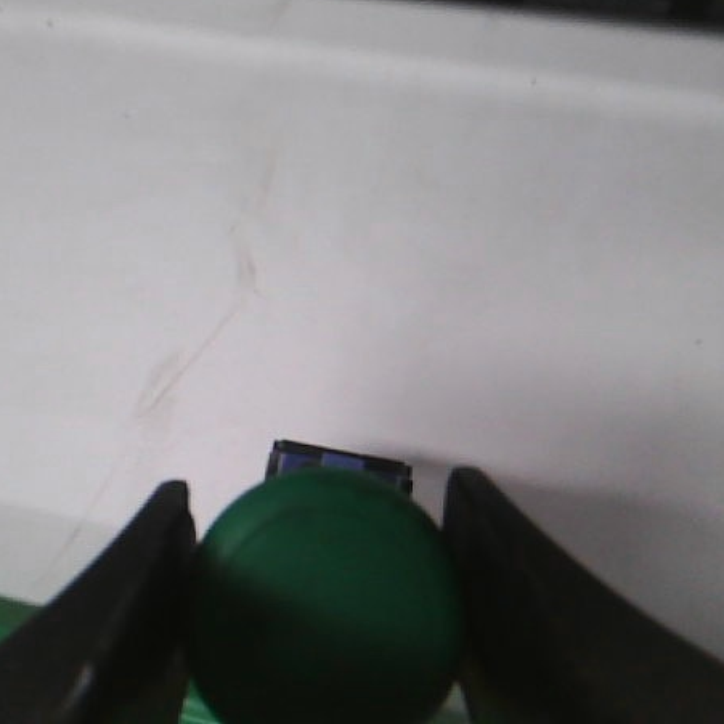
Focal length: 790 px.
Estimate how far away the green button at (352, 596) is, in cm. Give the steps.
Physical span ~ 3.3 cm
Opposite edges: (193, 596), (458, 596)
Apparent span = 458 - 193 = 265 px
Distance = focal length * physical span / apparent span = 790 * 3.3 / 265 = 9.8 cm
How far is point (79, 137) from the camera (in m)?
0.24
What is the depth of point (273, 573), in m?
0.10
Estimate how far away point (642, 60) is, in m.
0.22
